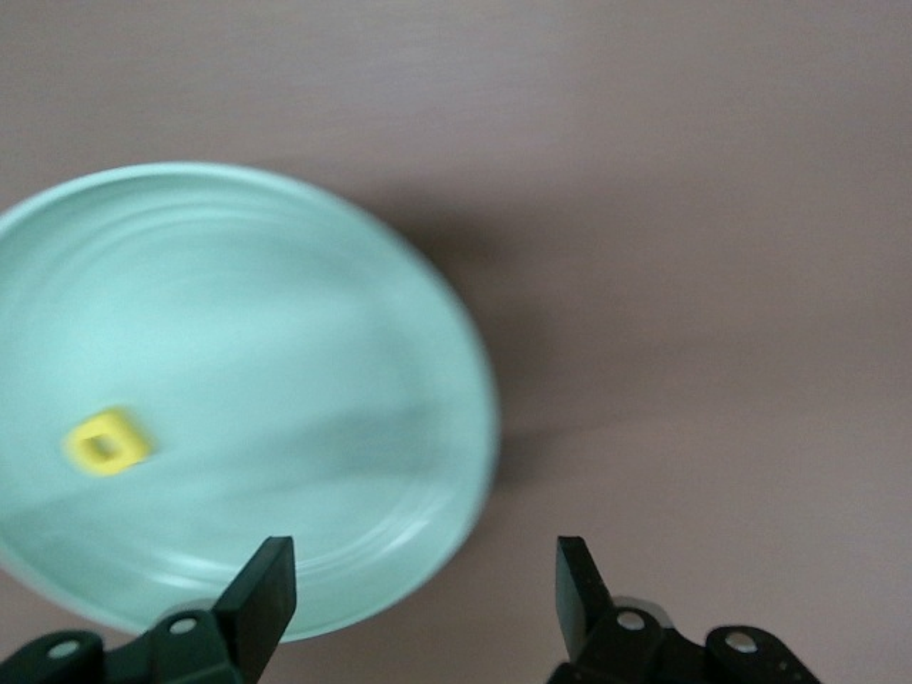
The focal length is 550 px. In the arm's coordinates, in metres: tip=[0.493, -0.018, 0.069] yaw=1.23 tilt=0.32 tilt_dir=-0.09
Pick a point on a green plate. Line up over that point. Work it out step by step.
Green plate: at (299, 366)
Where the gripper would land: (421, 436)
Offset right in the picture ≈ -0.046 m
Offset up in the picture ≈ 0.031 m
Picture right, in the arm's axes = (cos(yaw), sin(yaw)) = (cos(1.23), sin(1.23)) = (0.334, 0.942)
Picture up, in the arm's axes = (-sin(yaw), cos(yaw)) = (-0.942, 0.334)
Move = offset right × picture right + offset up × picture up = -0.046 × (0.334, 0.942) + 0.031 × (-0.942, 0.334) = (-0.045, -0.033) m
Goal = tip + move = (0.493, -0.018) + (-0.045, -0.033) = (0.448, -0.051) m
Length of the move = √((-0.045)² + (-0.033)²) = 0.056 m
Lined up already (within 0.02 m)? 0.056 ≥ 0.02, so no
